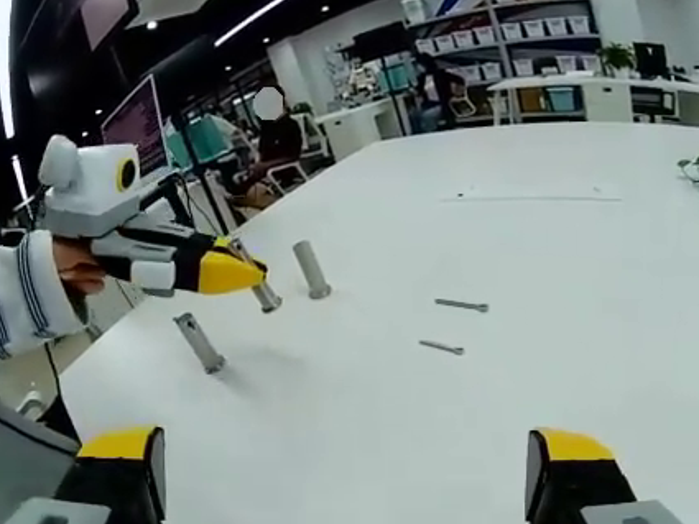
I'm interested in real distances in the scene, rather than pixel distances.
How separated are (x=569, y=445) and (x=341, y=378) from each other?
191 millimetres

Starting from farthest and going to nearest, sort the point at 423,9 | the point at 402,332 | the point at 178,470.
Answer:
1. the point at 423,9
2. the point at 402,332
3. the point at 178,470

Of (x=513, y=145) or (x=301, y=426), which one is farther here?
(x=513, y=145)

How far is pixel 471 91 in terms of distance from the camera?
14.917ft

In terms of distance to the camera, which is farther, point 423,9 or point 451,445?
point 423,9

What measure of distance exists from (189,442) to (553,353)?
300mm

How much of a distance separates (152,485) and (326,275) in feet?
1.133

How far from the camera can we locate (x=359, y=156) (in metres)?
1.040

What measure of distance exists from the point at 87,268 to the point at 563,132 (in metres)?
0.975

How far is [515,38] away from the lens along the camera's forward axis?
3.703 metres

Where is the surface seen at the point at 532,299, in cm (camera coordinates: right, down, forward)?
(16.2, 3.1, 27.9)

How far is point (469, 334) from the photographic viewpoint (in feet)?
0.885

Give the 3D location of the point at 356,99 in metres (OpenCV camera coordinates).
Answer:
(0.117, -2.296, 4.546)

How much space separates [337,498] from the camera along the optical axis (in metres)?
0.176

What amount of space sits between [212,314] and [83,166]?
286mm

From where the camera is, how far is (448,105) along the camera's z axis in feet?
13.524

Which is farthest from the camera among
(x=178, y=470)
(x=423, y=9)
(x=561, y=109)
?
(x=423, y=9)

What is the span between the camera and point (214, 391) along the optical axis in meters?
0.297

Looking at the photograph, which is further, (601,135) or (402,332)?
(601,135)

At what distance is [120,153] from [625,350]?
399 millimetres

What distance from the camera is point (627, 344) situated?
196 mm

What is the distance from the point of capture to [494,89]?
2.471 metres

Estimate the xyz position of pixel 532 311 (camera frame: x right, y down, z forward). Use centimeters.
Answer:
(15.6, 4.0, 26.7)
